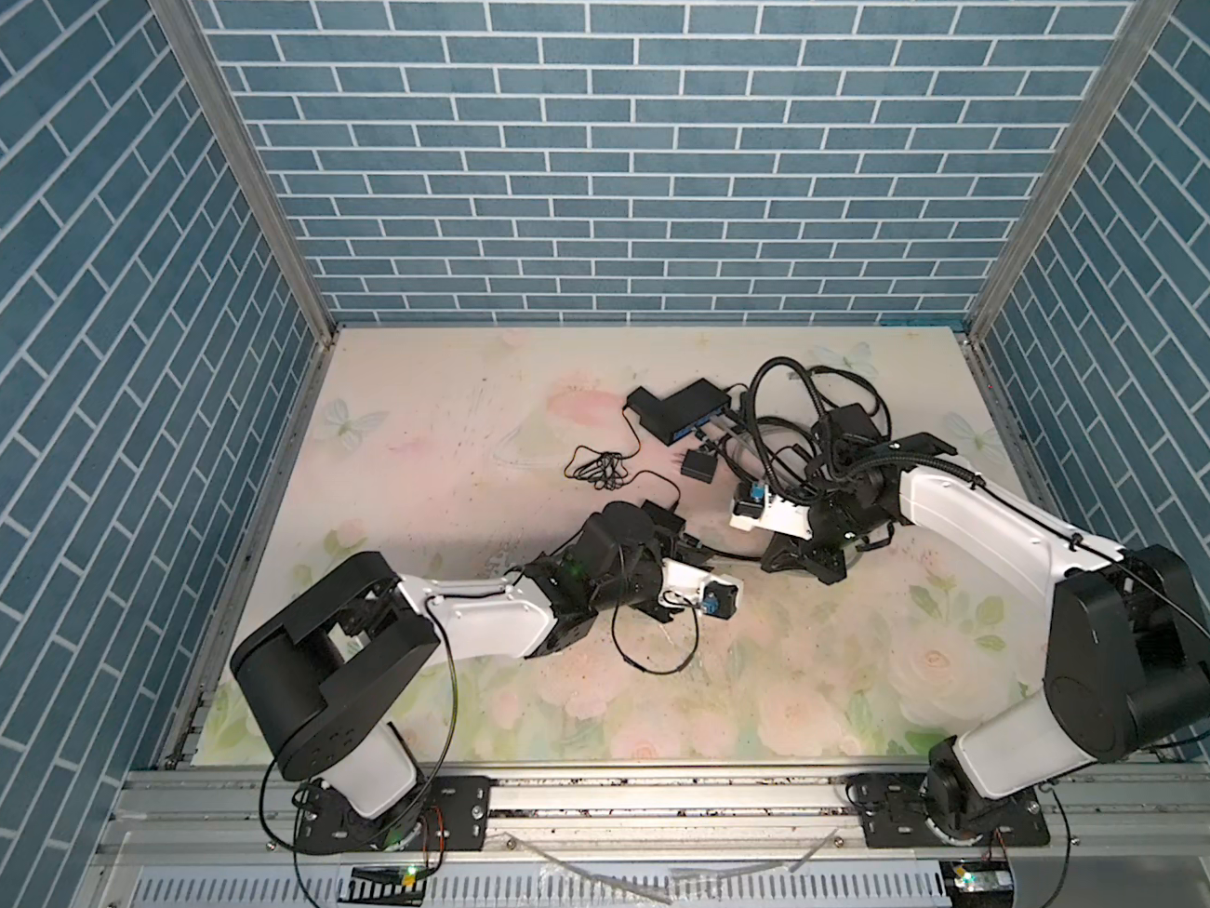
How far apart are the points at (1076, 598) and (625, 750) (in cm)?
53.9
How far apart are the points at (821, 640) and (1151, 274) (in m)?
0.62
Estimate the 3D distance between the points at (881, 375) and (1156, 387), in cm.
39.4
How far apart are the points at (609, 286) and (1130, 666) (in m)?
0.92
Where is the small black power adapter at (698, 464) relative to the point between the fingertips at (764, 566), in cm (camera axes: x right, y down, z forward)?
-6.1, -10.5, 18.5
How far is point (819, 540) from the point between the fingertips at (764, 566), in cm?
11.0
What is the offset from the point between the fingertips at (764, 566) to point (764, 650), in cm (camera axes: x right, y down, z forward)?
0.5, 11.5, 2.5
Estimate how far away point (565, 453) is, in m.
1.07
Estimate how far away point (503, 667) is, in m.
0.86
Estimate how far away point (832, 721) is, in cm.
82.3
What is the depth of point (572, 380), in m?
1.16
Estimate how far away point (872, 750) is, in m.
0.80
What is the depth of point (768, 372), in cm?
80.5
